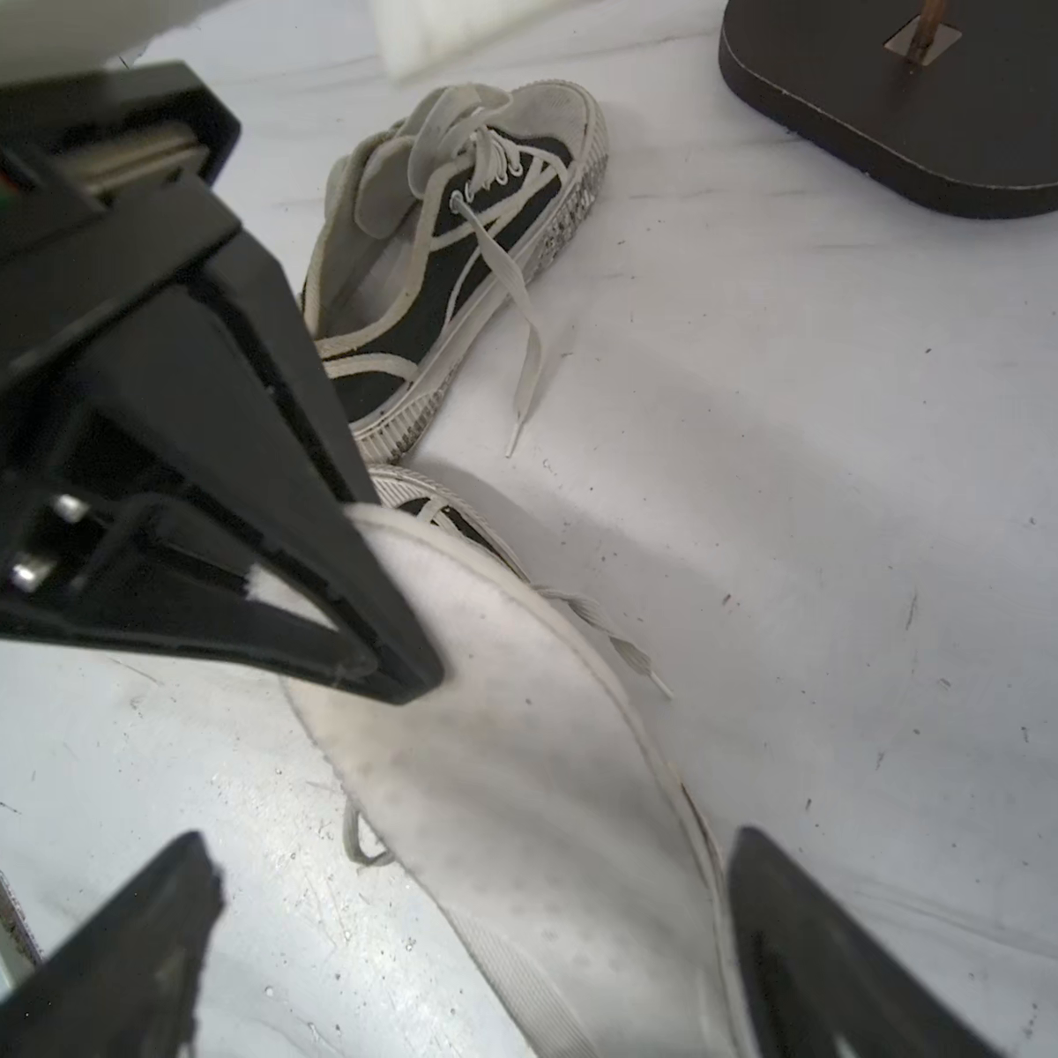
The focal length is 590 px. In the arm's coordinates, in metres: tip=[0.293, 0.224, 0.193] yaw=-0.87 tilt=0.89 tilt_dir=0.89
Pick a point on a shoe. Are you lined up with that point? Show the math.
Shoe: pixel (460, 196)
Spot straight below the gripper: (505, 850)
Offset right in the picture ≈ -0.024 m
Offset up in the picture ≈ 0.244 m
Picture right, in the arm's axes = (cos(yaw), sin(yaw)) = (cos(-0.87), sin(-0.87)) = (0.645, -0.764)
Picture up, in the arm's axes = (-sin(yaw), cos(yaw)) = (0.764, 0.645)
Move = offset right × picture right + offset up × picture up = -0.024 × (0.645, -0.764) + 0.244 × (0.764, 0.645) = (0.171, 0.176) m
New position = tip + move = (0.293, 0.224) + (0.171, 0.176) = (0.464, 0.400) m
Length of the move = √(0.171² + 0.176²) = 0.245 m
Lined up (within 0.02 m)? 0.245 ≥ 0.02, so no
